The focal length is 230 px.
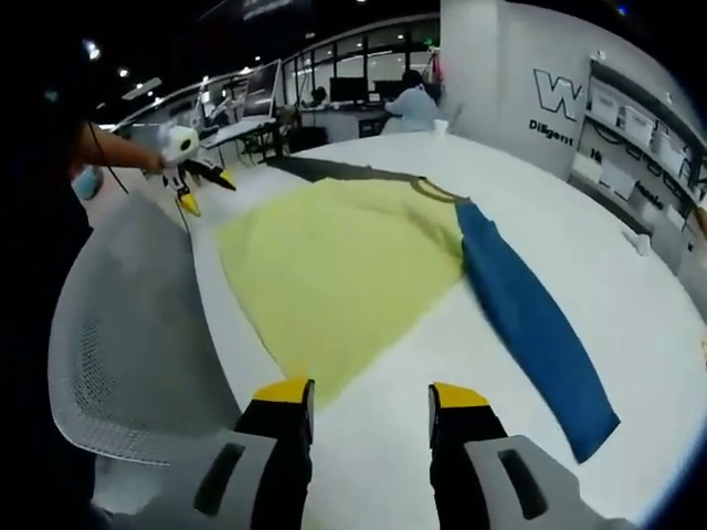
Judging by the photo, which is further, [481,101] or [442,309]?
[481,101]

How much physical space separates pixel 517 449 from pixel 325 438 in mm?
152

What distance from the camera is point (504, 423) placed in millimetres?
148

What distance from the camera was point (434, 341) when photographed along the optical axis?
0.700 ft

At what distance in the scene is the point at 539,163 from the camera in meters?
1.779

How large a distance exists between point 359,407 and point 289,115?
214.45 inches

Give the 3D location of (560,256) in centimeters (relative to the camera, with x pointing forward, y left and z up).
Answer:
(30.8, -34.2, 3.5)

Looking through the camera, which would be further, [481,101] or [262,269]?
[481,101]

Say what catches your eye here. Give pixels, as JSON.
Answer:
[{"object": "mesh chair", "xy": [122, 331]}]

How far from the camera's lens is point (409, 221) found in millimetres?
353

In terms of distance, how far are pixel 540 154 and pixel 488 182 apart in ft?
7.241

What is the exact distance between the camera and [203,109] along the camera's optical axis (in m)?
3.266

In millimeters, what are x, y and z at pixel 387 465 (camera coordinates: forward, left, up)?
(134, -15, -143)

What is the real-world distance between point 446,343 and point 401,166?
1.619 feet

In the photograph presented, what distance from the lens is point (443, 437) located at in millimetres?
63

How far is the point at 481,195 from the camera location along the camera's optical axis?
17.59 inches

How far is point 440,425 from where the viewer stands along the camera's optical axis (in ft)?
0.224

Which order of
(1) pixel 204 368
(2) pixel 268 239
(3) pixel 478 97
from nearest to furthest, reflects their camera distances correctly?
(1) pixel 204 368 < (2) pixel 268 239 < (3) pixel 478 97
